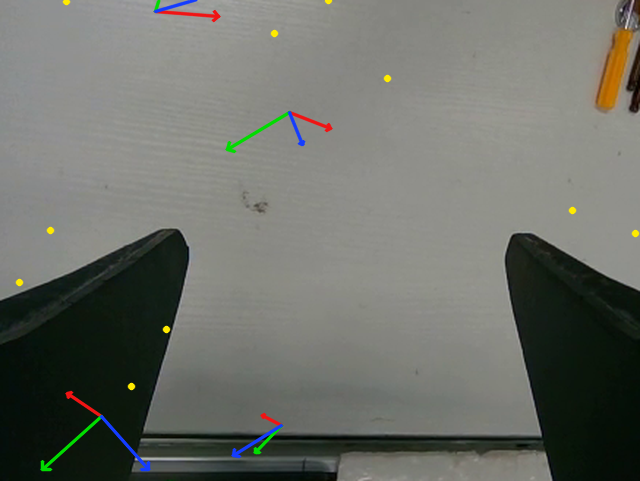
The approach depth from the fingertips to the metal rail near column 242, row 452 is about 0.3 inches.
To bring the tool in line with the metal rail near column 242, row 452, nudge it left.
